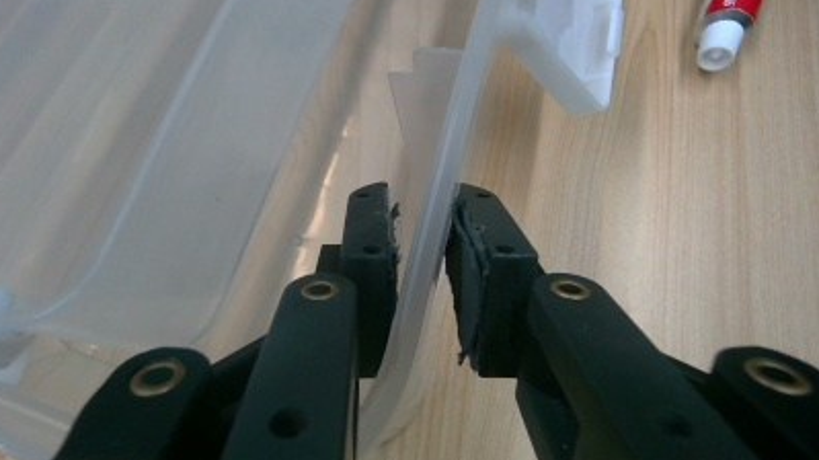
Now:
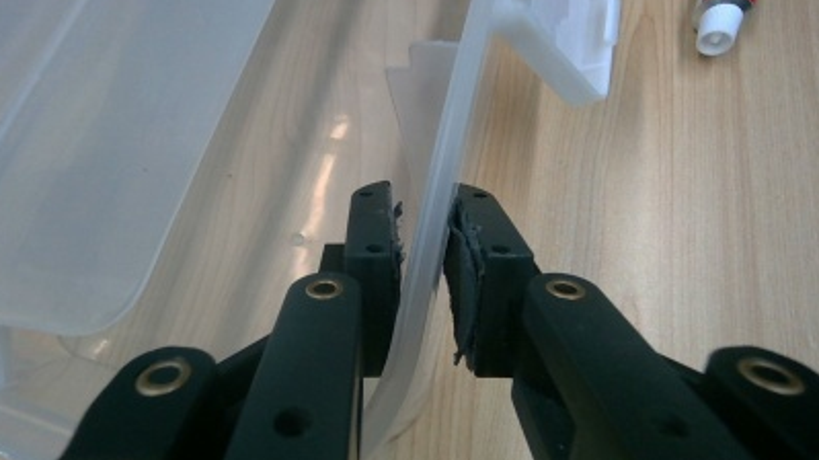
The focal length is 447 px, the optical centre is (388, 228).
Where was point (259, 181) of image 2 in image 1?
[258, 181]
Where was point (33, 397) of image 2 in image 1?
[25, 390]
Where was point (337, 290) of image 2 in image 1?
[333, 291]
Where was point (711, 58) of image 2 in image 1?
[711, 74]
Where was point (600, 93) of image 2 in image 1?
[601, 104]
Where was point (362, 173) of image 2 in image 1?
[361, 175]
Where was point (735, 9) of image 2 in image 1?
[736, 25]
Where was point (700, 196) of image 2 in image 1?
[697, 211]
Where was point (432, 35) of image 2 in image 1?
[436, 42]
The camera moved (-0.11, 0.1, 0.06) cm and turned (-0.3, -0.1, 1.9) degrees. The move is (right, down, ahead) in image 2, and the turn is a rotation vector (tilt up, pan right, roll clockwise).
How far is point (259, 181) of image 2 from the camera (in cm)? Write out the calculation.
In image 1: (258, 181)
Lens distortion: small
Corrected for the turn = (258, 181) rotated by (0.3, 0.1, -1.9) degrees = (257, 183)
Disparity in x = 257 - 259 = -2 px, too small to triangulate
Estimated depth ~ 21.2 cm
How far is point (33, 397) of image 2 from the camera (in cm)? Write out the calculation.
In image 1: (25, 390)
Lens distortion: small
Corrected for the turn = (25, 390) rotated by (0.3, 0.1, -1.9) degrees = (33, 399)
Disparity in y = 399 - 397 = 2 px, too small to triangulate
Estimated depth ~ 19.0 cm
